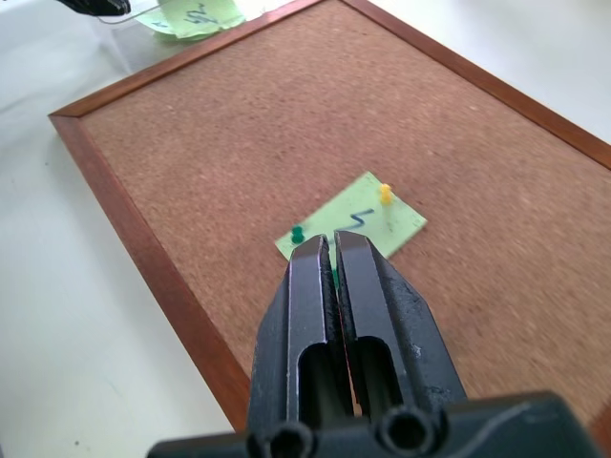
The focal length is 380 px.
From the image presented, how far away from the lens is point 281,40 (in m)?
0.331

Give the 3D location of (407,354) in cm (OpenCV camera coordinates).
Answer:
(1.7, 2.0, 6.0)

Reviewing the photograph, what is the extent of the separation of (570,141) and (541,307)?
0.439 feet

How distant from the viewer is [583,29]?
340 millimetres

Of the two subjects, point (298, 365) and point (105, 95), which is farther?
point (105, 95)

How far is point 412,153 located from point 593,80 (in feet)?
0.589

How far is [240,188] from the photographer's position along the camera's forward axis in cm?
25.0

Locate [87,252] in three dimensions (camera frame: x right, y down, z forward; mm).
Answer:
(-134, 15, 233)

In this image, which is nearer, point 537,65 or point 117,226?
point 117,226

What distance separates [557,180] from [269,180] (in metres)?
0.191

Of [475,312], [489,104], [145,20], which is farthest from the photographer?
[145,20]

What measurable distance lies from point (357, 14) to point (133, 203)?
0.869 feet

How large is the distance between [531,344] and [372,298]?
6.81 inches

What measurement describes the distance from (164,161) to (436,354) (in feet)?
0.796

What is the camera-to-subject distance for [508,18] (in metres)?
0.350

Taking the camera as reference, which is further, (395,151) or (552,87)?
(552,87)

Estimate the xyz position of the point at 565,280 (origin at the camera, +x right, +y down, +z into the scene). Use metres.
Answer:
(0.150, 0.029, 0.214)

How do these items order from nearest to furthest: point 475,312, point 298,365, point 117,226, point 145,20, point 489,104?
point 298,365, point 475,312, point 117,226, point 489,104, point 145,20

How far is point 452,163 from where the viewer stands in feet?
0.846

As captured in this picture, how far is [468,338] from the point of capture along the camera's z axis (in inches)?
7.83

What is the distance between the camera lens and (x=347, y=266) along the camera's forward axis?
78 mm

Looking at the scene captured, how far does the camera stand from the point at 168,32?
32.8 cm

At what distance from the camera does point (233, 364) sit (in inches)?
7.61
